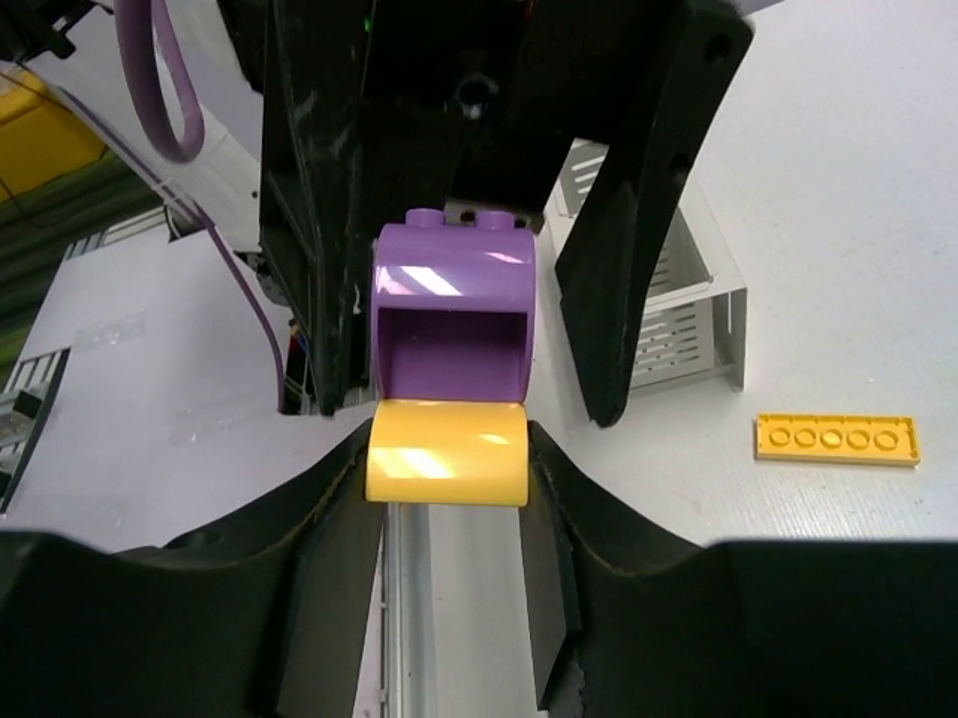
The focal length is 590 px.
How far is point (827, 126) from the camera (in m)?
0.552
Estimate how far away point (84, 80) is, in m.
0.389
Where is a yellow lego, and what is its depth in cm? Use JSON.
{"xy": [803, 437], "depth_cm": 40.9}
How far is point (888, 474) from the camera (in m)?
0.385
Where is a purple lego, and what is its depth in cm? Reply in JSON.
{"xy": [454, 287], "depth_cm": 11.3}
